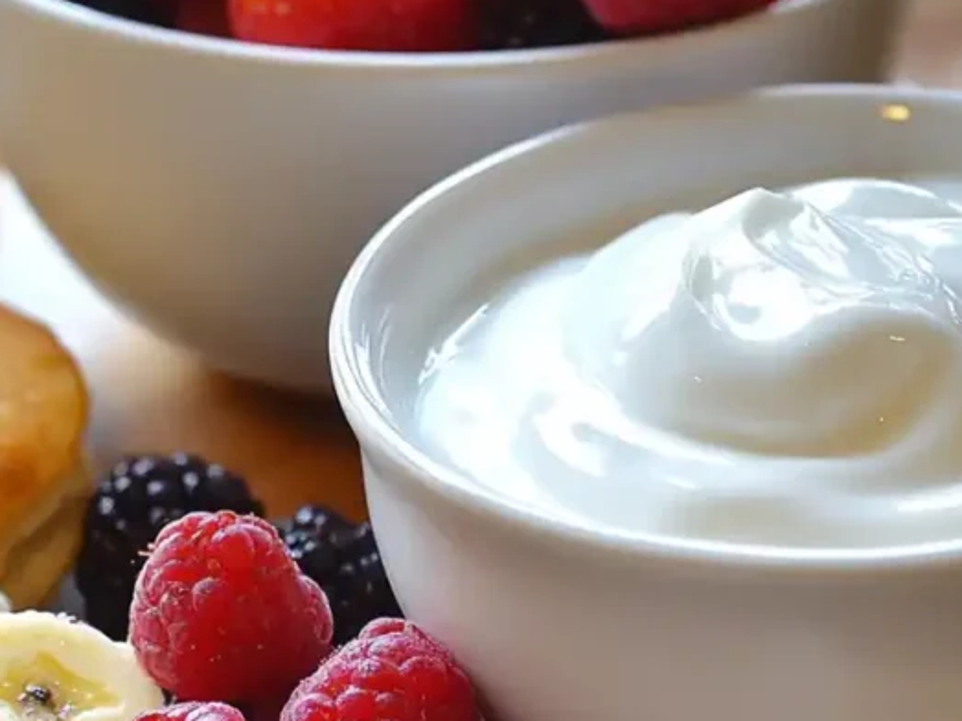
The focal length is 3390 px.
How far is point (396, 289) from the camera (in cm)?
35.1
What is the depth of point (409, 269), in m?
0.353
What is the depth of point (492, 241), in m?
0.359
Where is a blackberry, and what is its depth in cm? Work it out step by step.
Pixel: (140, 523)
Opposite edges: (80, 593), (205, 458)
Size in the image = √((205 - 80)² + (593 - 458)²) = 184 px
Real size ≈ 2.0 cm
Depth = focal length × real size / size in the image = 3390 × 2.0 / 184 = 36.8 cm
